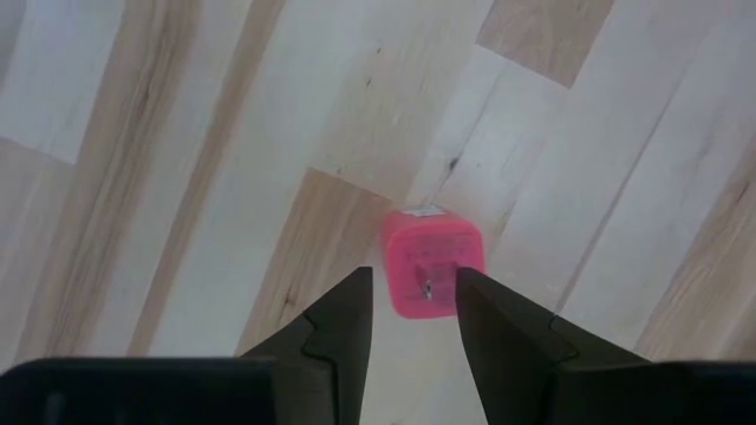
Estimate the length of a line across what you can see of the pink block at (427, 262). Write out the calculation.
Physical span ≈ 3.4 cm
Opposite edges: (386, 268), (483, 255)
Apparent span = √((483 - 386)² + (268 - 255)²) = 98 px
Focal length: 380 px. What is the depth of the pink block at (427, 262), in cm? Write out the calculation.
Distance = focal length · physical span / apparent span = 380 · 3.4 / 98 = 13.2 cm
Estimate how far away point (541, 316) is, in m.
0.07
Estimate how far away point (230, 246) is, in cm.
17.0
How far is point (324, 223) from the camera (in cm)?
17.0
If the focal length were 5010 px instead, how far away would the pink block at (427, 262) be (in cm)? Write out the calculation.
Distance = focal length · physical span / apparent span = 5010 · 3.4 / 98 = 173.8 cm
